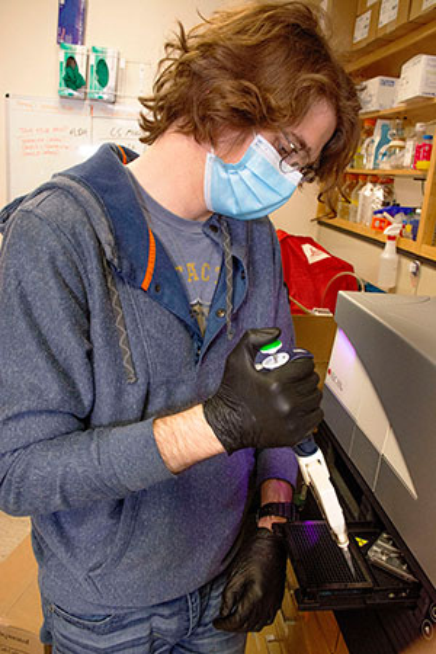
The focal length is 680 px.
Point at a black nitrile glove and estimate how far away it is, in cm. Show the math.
Position in the image: (263, 398)
Opposite edges: (214, 432), (313, 366)
Size in pixels = √((313 - 214)² + (432 - 366)²) = 119 px
Actual size ≈ 11.7 cm
Distance = focal length · actual size / size in pixels = 680 · 11.7 / 119 = 66.9 cm
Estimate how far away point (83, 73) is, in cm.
186.8
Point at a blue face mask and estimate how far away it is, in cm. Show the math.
Position in the image: (249, 182)
Opposite edges: (205, 194), (298, 172)
Size in pixels = √((298 - 205)² + (194 - 172)²) = 96 px
Actual size ≈ 11.3 cm
Distance = focal length · actual size / size in pixels = 680 · 11.3 / 96 = 80.0 cm
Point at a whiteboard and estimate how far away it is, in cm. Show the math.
Position in the image: (60, 137)
Opposite edges: (6, 153), (138, 112)
Size in pixels = √((138 - 6)² + (153 - 112)²) = 138 px
Actual size ≈ 39.8 cm
Distance = focal length · actual size / size in pixels = 680 · 39.8 / 138 = 196.1 cm
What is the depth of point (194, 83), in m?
0.780
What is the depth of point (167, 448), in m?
0.675
